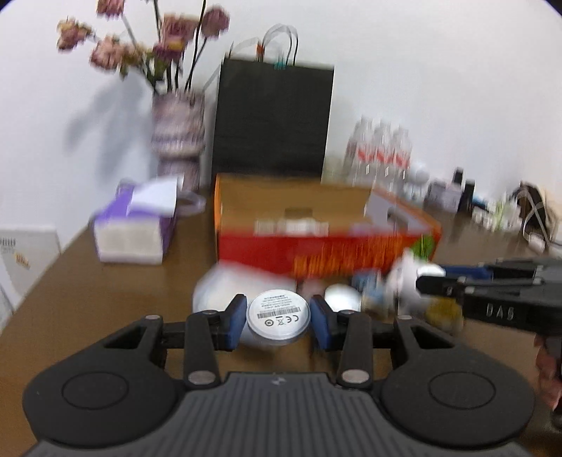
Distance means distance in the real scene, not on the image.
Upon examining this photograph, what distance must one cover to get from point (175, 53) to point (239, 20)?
0.266 metres

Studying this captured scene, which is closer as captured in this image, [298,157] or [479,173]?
[298,157]

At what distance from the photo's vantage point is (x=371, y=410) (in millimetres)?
46

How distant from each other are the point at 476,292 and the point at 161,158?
2.003ft

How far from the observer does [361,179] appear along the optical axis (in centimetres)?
71.1

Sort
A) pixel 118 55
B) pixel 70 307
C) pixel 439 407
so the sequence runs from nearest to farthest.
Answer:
pixel 439 407 → pixel 70 307 → pixel 118 55

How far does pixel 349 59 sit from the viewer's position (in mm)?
588

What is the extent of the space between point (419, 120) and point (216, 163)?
2.077 feet

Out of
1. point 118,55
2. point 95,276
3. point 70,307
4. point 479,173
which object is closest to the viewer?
point 70,307

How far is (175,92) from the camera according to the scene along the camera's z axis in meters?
0.466

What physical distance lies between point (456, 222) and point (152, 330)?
794 millimetres

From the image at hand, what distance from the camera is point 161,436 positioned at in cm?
3.6

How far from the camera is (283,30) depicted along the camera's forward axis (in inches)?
20.95

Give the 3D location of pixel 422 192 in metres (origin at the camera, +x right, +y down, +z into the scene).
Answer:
(0.459, -0.142, 0.749)

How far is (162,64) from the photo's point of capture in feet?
1.417

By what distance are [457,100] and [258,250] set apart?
2.914ft

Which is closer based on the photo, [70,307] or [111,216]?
[70,307]

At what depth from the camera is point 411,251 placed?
13.70 inches

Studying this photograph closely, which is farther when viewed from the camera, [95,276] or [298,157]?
[298,157]

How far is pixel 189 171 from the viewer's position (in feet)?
1.901

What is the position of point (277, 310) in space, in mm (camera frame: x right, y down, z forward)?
(-1, 38, 132)

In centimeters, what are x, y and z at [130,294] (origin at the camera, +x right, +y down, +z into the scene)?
(-17.5, 6.8, 26.7)

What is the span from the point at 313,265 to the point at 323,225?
197mm
